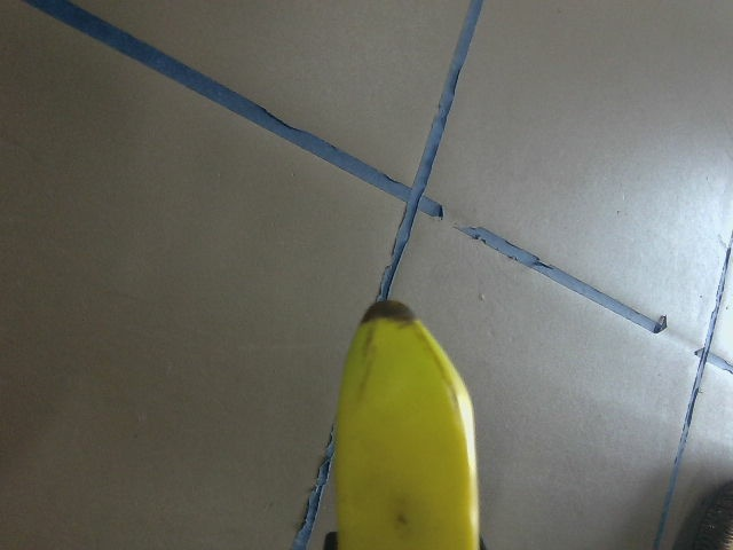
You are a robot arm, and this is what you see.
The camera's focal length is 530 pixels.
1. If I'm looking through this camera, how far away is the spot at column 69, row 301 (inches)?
9.8
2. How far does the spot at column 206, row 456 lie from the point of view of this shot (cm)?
28.8
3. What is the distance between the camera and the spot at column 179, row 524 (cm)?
28.3
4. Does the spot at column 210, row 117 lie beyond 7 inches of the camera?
yes
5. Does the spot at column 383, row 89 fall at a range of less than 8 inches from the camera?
no
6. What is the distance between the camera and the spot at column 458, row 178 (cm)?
36.4
